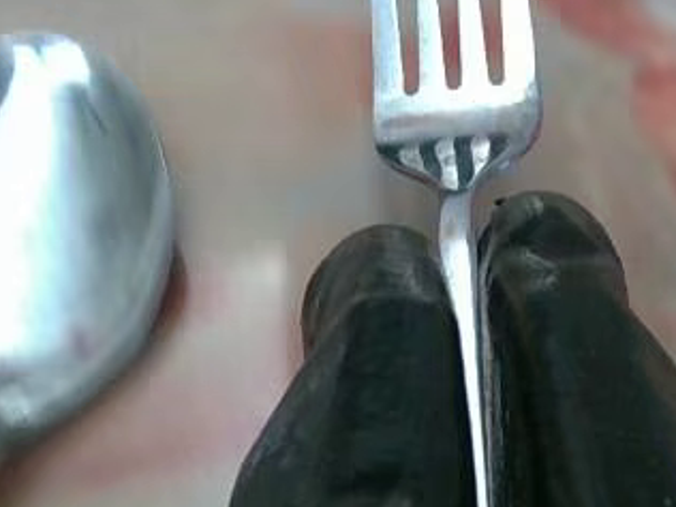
Which of these two is further from the camera: the silver four-tined metal fork @ (458,112), the surface at (582,112)?
1. the surface at (582,112)
2. the silver four-tined metal fork @ (458,112)
1

How far from the camera would you say the surface at (24,379) is?
1. 5.5 cm
2. 10.3 cm
3. 1.6 cm
4. 3.0 cm
2

Which is farther out, the surface at (45,390) or the surface at (163,187)?
1. the surface at (163,187)
2. the surface at (45,390)
1

Of the two, the surface at (185,78) and the surface at (170,422), which one is farther back?
1. the surface at (170,422)
2. the surface at (185,78)
2

The surface at (108,11): less than 10 cm from camera?
1. No
2. Yes
1

